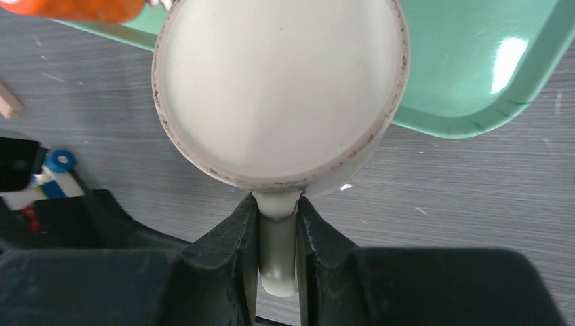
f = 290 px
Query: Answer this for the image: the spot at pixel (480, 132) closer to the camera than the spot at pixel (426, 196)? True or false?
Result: True.
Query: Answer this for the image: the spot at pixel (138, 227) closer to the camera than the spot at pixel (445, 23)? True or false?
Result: False.
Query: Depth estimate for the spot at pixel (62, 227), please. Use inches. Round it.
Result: 8
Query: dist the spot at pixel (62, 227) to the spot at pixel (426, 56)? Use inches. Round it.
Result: 11
